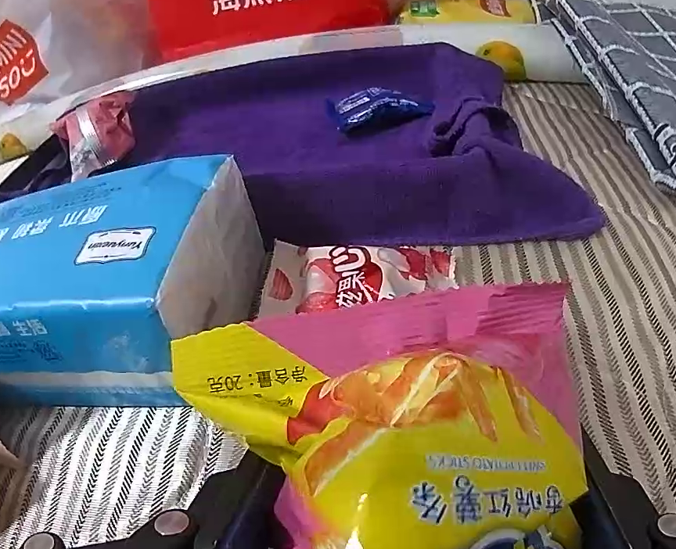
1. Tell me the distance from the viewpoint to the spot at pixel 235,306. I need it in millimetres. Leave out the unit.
174
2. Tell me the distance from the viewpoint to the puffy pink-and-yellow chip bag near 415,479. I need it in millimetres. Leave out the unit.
72
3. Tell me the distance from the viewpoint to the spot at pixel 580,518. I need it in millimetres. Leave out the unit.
78
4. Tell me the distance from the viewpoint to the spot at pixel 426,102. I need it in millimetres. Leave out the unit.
297
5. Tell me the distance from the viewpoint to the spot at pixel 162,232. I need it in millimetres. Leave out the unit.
143
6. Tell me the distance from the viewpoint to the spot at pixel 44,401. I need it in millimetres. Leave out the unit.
170
